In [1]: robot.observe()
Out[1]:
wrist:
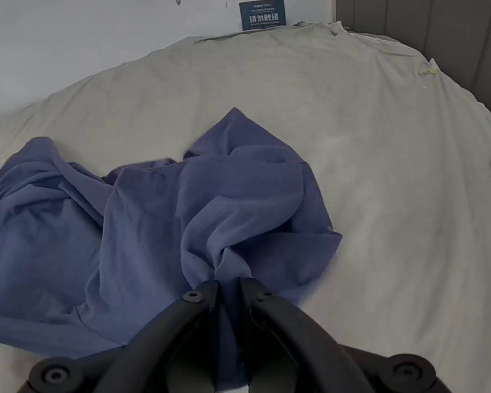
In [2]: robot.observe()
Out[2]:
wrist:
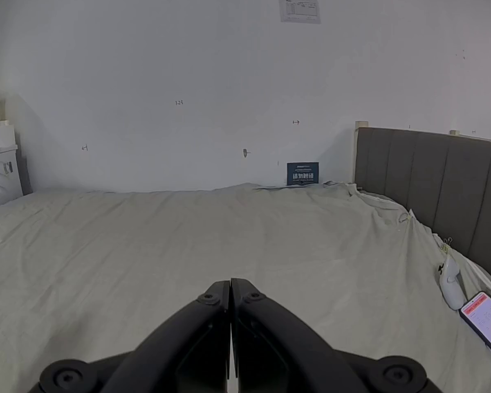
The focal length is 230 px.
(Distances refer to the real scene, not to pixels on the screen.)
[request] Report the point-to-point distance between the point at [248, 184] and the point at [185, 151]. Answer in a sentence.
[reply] That's roughly 37.7 centimetres.
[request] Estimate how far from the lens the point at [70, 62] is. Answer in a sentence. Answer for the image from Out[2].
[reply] It's about 100.5 centimetres away.
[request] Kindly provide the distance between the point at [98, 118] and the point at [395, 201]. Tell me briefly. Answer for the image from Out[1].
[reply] Just about 51.0 centimetres.
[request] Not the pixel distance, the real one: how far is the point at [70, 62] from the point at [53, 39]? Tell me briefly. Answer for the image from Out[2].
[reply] About 28.7 centimetres apart.
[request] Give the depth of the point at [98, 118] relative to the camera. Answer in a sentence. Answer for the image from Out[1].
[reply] It's 39.0 centimetres away.
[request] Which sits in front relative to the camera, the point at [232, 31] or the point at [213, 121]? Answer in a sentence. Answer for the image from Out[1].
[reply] The point at [213, 121] is nearer.
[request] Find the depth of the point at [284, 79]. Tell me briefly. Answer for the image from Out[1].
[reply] 36.4 centimetres, roughly.
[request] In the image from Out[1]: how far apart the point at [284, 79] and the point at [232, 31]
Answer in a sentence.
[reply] The distance is about 59.4 centimetres.
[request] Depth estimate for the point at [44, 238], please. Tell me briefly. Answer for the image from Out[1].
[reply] Depth: 20.9 centimetres.
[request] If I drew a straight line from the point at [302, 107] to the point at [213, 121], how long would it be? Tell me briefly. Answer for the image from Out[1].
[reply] Estimated: 12.8 centimetres.
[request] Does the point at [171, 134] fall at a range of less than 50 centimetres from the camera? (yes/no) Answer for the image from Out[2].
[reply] no
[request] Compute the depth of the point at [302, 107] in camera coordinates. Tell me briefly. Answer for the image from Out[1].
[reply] Around 30.6 centimetres.
